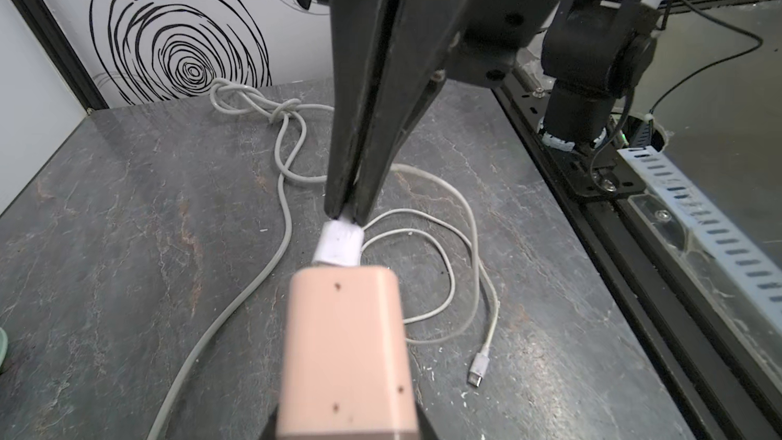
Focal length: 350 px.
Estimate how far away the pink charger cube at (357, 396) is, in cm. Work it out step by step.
True size ≈ 2.6 cm
Opposite edges: (279, 396), (414, 396)
Size in pixels = 414 - 279 = 135 px
Depth = focal length × true size / size in pixels = 350 × 2.6 / 135 = 6.7 cm
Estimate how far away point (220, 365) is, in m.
0.30
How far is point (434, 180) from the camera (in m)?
0.41
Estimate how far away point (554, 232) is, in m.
0.34
